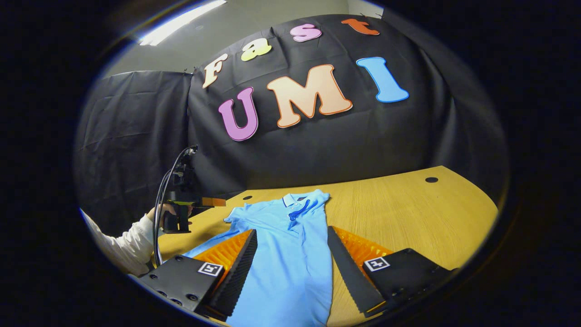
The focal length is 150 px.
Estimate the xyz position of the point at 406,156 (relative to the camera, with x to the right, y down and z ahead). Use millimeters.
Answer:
(515, -53, 490)

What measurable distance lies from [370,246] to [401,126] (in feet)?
2.053

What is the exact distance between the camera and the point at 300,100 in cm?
61.6

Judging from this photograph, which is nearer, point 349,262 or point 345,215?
point 349,262

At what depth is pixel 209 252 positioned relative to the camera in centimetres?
8.5

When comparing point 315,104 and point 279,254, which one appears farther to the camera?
point 315,104

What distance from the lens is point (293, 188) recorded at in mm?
724

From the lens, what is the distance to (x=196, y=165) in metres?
0.948

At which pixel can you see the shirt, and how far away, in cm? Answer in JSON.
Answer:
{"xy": [291, 255], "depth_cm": 25.0}

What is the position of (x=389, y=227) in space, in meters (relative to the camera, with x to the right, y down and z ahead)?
(0.218, 0.152, 0.240)

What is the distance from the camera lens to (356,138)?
56.5 cm

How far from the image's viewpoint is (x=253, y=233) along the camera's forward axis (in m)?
0.133

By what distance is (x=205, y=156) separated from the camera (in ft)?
2.905

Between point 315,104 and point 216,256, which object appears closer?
point 216,256

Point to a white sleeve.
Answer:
(127, 245)

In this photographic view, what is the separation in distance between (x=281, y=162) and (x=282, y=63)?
0.626 meters

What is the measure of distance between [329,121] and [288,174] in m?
0.346

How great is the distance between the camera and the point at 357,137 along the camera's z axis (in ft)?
1.844

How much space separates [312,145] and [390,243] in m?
0.539
